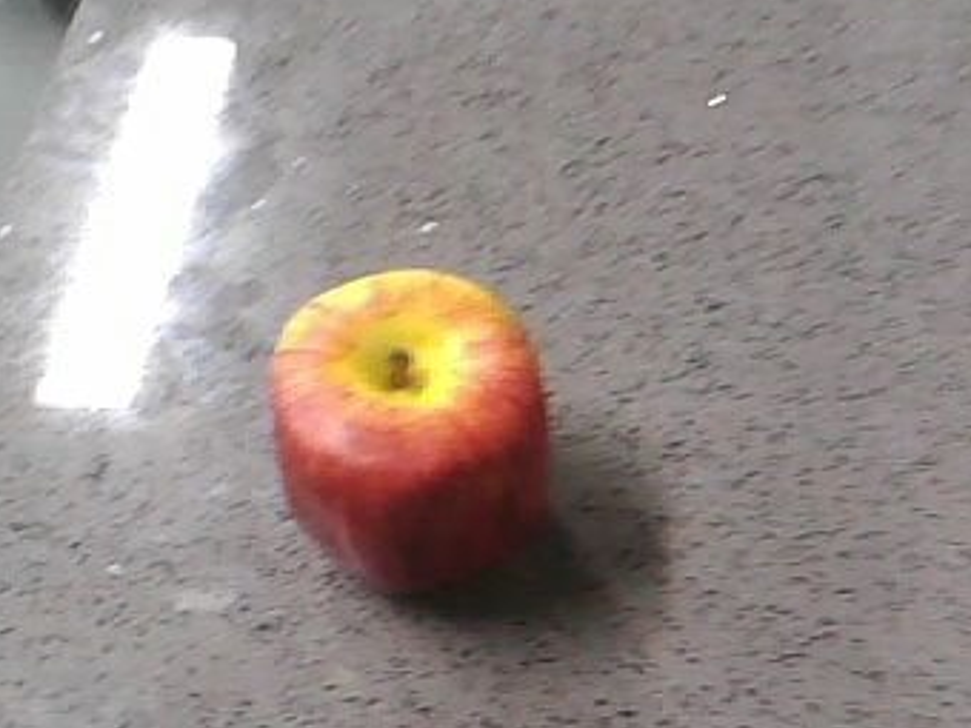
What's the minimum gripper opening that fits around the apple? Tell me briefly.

Looks like 0.059 meters.

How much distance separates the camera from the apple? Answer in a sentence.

The apple sits about 0.318 meters away.

